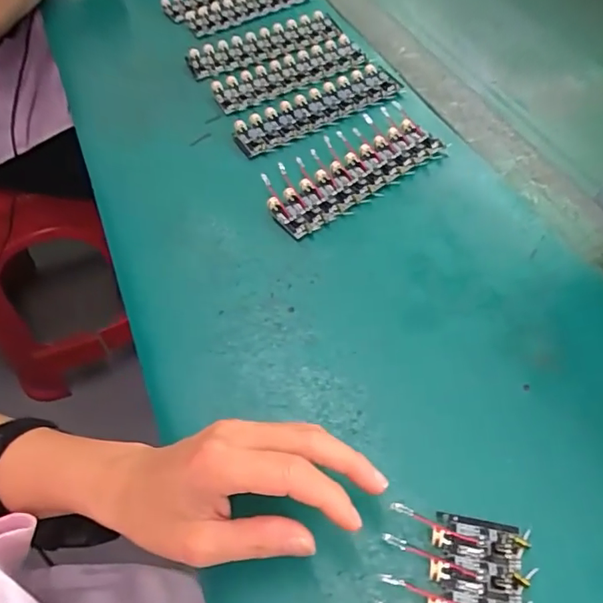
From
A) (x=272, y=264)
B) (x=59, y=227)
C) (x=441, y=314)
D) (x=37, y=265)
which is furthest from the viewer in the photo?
(x=37, y=265)

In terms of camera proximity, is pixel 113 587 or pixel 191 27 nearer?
pixel 113 587

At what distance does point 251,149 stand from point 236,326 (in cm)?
18.6

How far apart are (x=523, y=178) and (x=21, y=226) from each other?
30.88 inches

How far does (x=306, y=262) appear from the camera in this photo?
14.77 inches

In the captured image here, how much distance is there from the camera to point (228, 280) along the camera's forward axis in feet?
1.223

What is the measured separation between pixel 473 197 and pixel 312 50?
0.255m

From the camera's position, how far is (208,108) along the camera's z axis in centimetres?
50.1

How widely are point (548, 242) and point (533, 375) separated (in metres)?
0.116

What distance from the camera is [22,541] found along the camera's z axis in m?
0.271

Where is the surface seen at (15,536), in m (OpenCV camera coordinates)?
(-0.145, 0.120, 0.264)

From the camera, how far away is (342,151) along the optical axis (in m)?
0.434

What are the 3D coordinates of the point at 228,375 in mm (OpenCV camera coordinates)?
(-46, 48, 333)

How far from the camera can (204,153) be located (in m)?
0.464

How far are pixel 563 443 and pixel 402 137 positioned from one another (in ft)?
0.909

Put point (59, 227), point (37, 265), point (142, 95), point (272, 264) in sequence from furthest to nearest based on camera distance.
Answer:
point (37, 265), point (59, 227), point (142, 95), point (272, 264)

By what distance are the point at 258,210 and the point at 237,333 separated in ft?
0.372

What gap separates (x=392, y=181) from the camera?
415 mm

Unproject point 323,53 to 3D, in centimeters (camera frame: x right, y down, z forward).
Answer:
(2.4, -25.3, 53.3)

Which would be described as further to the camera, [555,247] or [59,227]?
[59,227]

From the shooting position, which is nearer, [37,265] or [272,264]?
[272,264]

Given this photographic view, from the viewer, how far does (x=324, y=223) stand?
396 millimetres

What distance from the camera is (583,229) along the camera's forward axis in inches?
14.90
